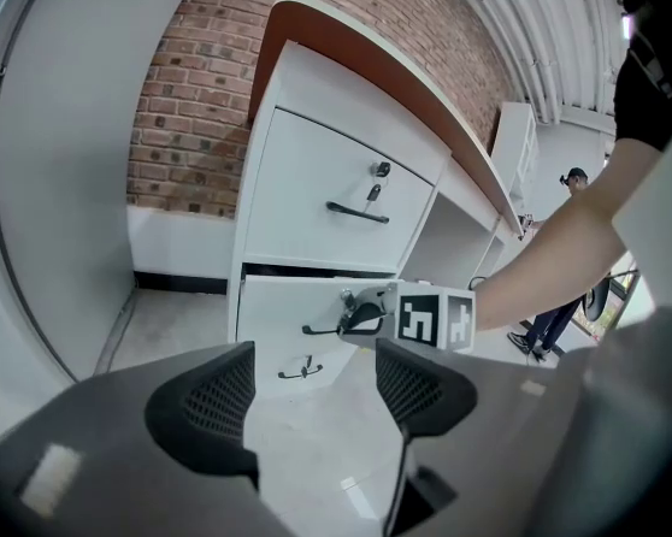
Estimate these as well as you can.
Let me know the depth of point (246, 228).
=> Around 7.8 inches.
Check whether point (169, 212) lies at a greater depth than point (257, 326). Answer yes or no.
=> Yes.
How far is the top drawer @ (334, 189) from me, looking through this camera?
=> Around 8.9 inches.
